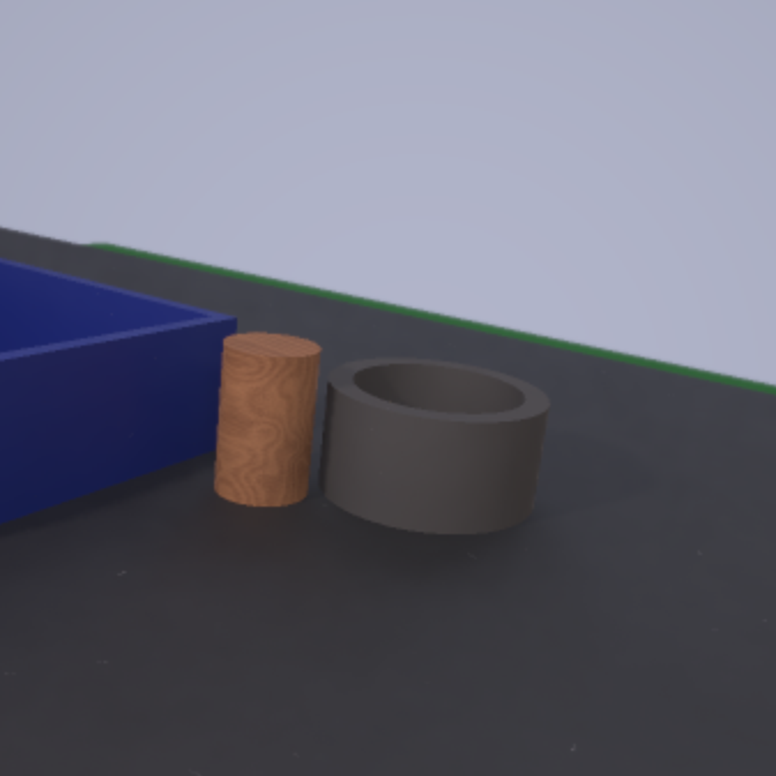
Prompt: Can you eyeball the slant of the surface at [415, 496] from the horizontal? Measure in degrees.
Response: 90

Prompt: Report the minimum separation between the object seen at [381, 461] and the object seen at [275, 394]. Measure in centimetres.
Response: 0.6

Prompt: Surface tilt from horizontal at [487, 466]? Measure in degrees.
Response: 90

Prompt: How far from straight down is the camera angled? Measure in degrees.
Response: 74

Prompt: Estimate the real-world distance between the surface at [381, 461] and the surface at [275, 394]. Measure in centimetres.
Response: 5.0

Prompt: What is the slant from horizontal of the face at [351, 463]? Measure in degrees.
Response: 90

